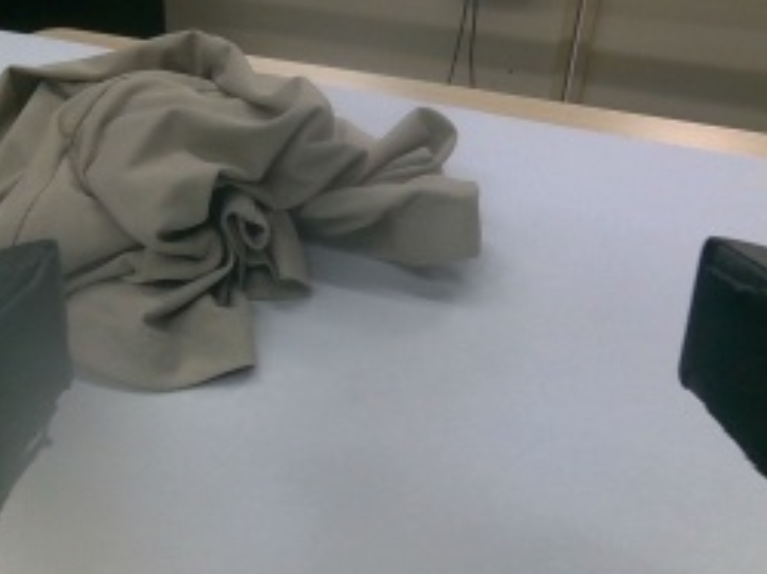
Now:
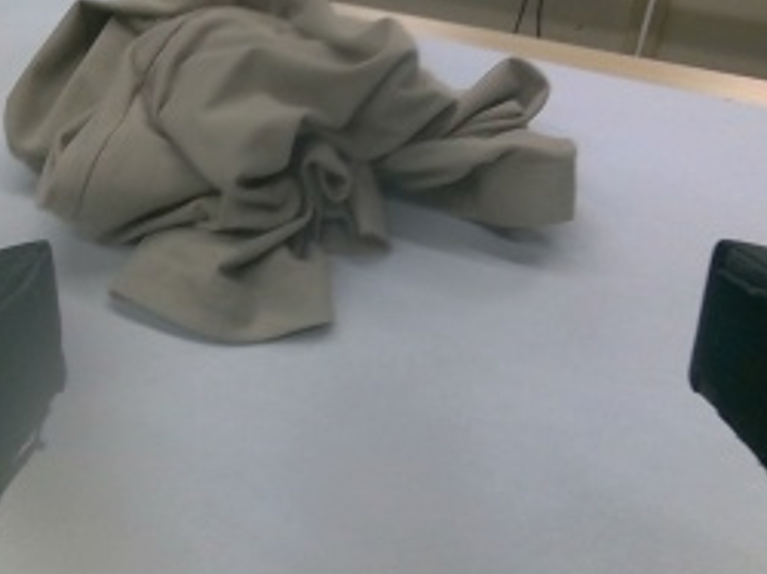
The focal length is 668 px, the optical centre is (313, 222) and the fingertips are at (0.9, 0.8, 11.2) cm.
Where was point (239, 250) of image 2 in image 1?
[163, 301]
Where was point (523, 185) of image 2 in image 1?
[431, 226]
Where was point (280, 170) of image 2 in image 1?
[201, 222]
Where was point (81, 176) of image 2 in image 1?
[9, 237]
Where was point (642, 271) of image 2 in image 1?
[551, 301]
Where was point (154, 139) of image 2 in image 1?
[81, 198]
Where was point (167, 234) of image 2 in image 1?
[94, 289]
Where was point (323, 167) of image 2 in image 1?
[242, 217]
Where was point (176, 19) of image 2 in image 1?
[103, 83]
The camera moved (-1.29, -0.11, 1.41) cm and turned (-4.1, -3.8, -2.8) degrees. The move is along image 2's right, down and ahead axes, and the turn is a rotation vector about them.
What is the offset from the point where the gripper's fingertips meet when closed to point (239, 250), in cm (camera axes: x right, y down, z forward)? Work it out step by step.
Match in image 1: (163, 301)
Lens distortion: small
Corrected for the turn = (163, 301) rotated by (4.1, 3.8, 2.8) degrees = (207, 246)
Disparity in x = 207 - 239 = -32 px
Pixels from centre = 207 - 313 = -106 px
Depth = (focal length * move right - pixels from centre * move ahead) / disparity = (668 * (-1.29) - (-106) * 1.41) / (-32) = (-861.72 - (-149.46)) / (-32) = -712.26 / (-32) = 22.3 cm
Right of the camera = (x - centre x) * depth / focal length = (239 - 313) * 22.3 / 668 = -2.5 cm
Down from the camera = (y - centre y) * depth / focal length = (250 - 222) * 22.3 / 668 = 0.9 cm
From the fingertips = (right, down, depth) - fingertips = (-2.5, 0.9, 22.3) - (0.9, 0.8, 11.2) = (-3.4, 0.1, 11.1) cm
Between the fingers? no
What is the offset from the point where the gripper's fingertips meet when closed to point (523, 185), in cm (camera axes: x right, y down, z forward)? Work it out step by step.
Match in image 1: (431, 226)
Lens distortion: small
Corrected for the turn = (431, 226) rotated by (4.1, 3.8, 2.8) degrees = (478, 185)
Disparity in x = 478 - 523 = -45 px
Pixels from centre = 478 - 313 = 165 px
Depth = (focal length * move right - pixels from centre * move ahead) / disparity = (668 * (-1.29) - 165 * 1.41) / (-45) = (-861.72 - 232.65) / (-45) = -1094.37 / (-45) = 24.3 cm
Right of the camera = (x - centre x) * depth / focal length = (523 - 313) * 24.3 / 668 = 7.6 cm
Down from the camera = (y - centre y) * depth / focal length = (185 - 222) * 24.3 / 668 = -1.3 cm
From the fingertips = (right, down, depth) - fingertips = (7.6, -1.3, 24.3) - (0.9, 0.8, 11.2) = (6.7, -2.1, 13.1) cm
Between the fingers? no
